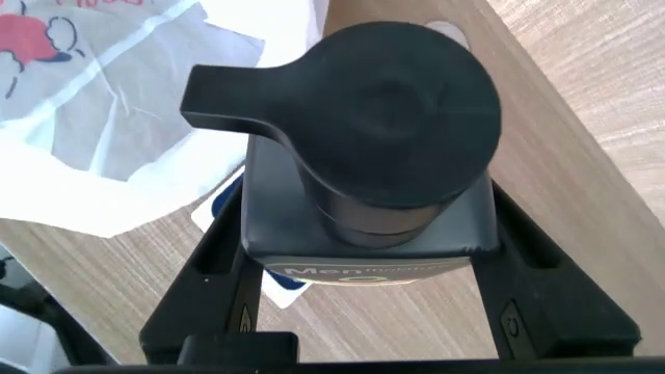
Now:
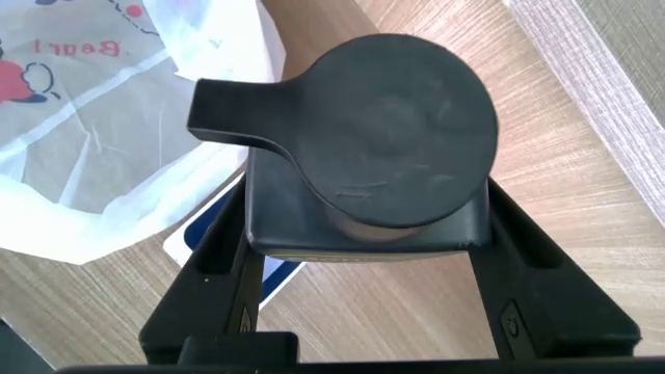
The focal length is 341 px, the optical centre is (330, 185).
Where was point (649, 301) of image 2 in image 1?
out of view
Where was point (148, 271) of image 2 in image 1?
[182, 245]
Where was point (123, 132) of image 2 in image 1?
[150, 91]
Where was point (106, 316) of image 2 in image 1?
[142, 290]
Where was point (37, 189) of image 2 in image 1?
[68, 156]
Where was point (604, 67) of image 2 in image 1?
out of view
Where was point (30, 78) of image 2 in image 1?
[54, 34]
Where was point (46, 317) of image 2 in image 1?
[85, 288]
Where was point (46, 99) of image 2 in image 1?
[71, 57]
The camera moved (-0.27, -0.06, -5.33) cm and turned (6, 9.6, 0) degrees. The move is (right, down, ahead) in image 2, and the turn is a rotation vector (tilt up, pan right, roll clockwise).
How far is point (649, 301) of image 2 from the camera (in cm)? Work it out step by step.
Match in image 1: out of view, so can't triangulate
Estimated depth ≈ 42.1 cm
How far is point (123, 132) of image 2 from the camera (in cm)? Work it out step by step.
Match in image 1: (150, 91)
Lens distortion: small
Corrected for the turn = (150, 91) rotated by (-6, -9.6, 0) degrees = (75, 120)
Disparity in x = 75 - 123 = -48 px
Pixels from centre = 75 - 330 = -255 px
Depth = (focal length * move right - pixels from centre * move ahead) / disparity = (341 * (-0.27) - (-255) * (-5.33)) / (-48) = (-92.07 - 1359.15) / (-48) = -1451.22 / (-48) = 30.2 cm
